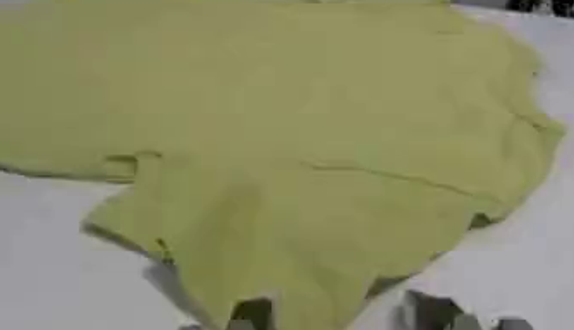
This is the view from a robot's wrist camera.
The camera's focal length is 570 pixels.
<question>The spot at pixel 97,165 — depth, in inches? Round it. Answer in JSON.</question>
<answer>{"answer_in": 13}</answer>
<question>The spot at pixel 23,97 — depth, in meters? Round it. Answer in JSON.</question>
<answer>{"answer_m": 0.40}</answer>
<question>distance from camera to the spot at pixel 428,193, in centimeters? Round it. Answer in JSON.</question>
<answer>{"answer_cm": 30}</answer>
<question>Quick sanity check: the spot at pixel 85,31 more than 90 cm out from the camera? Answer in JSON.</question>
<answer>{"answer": false}</answer>
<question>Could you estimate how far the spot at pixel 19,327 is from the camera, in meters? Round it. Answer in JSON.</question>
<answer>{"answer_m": 0.23}</answer>
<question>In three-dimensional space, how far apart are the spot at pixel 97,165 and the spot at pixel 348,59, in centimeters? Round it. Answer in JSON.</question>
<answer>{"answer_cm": 23}</answer>
